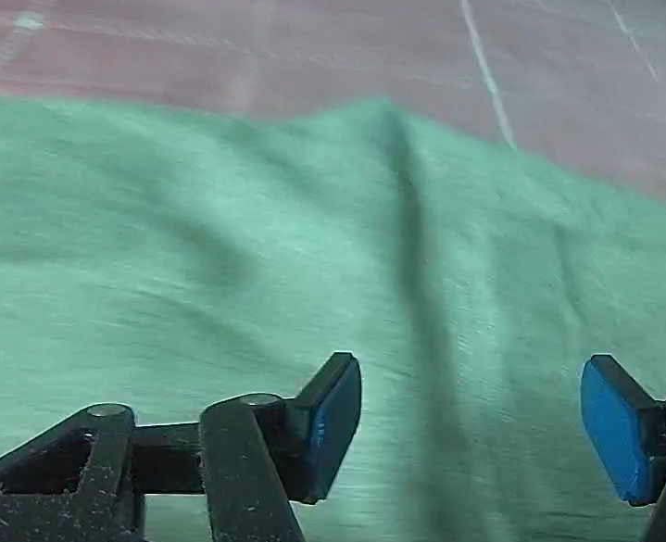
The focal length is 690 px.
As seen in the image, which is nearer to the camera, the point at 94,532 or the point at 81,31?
the point at 94,532

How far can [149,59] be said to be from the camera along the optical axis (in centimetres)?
37.6

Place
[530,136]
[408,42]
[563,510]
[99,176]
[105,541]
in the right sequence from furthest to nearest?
[408,42] → [530,136] → [99,176] → [563,510] → [105,541]

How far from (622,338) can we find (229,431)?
196mm

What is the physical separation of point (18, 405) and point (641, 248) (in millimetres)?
261

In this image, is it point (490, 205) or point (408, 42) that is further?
point (408, 42)

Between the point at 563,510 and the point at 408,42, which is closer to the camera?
the point at 563,510

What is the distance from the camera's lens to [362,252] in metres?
0.265

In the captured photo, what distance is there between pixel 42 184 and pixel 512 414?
0.614 feet

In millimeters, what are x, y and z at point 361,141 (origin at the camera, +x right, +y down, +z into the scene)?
(12, -58, 309)

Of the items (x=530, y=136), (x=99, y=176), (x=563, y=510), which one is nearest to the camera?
(x=563, y=510)

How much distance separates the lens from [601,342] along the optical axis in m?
0.248

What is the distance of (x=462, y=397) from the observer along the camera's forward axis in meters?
0.221

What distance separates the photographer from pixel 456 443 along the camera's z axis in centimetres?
20.5

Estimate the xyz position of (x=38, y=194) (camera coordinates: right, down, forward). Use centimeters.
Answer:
(-11.0, -2.6, 24.1)

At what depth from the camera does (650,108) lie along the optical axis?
434 mm

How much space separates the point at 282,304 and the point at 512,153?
0.489 ft

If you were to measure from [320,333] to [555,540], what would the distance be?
99 mm

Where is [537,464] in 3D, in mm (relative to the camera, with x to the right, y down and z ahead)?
(61, 61, 203)

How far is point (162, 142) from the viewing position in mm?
286

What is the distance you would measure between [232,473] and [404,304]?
167mm

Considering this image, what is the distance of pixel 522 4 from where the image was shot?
0.531 metres

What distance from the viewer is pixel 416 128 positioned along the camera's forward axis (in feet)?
1.066
